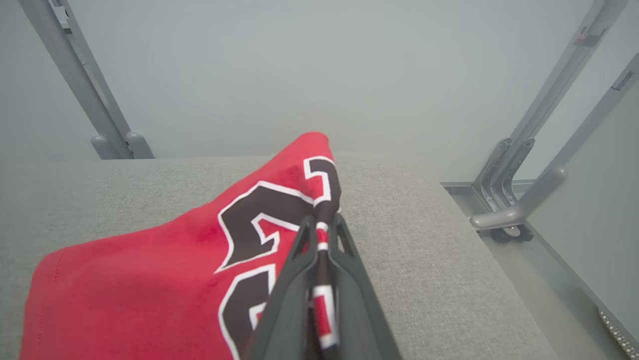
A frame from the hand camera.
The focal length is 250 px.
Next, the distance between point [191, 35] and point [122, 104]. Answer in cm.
about 22.9 cm
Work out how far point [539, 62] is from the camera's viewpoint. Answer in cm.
about 51.3 cm
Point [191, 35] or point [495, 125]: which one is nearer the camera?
point [191, 35]
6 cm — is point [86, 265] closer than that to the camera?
nope
